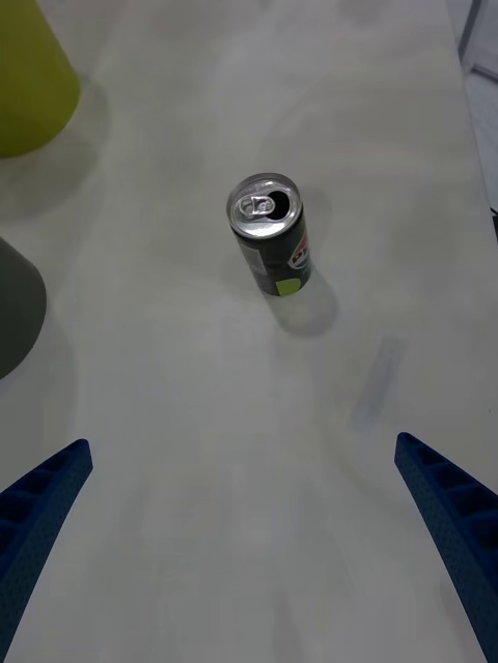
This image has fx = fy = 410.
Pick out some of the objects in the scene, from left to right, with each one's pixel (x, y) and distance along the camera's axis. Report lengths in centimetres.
yellow-green cup: [39, 90]; 44.2 cm
black soda can: [266, 215]; 27.2 cm

